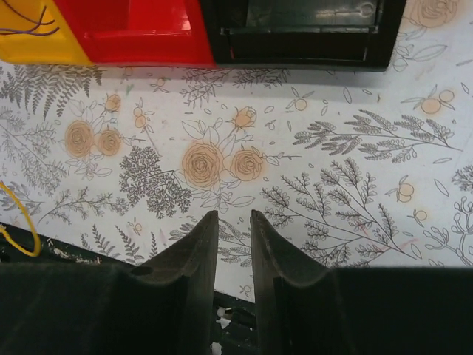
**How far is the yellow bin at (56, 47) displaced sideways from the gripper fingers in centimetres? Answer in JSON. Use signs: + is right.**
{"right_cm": -16.2}

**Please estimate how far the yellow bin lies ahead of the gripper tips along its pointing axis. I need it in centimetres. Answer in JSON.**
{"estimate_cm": 17.6}

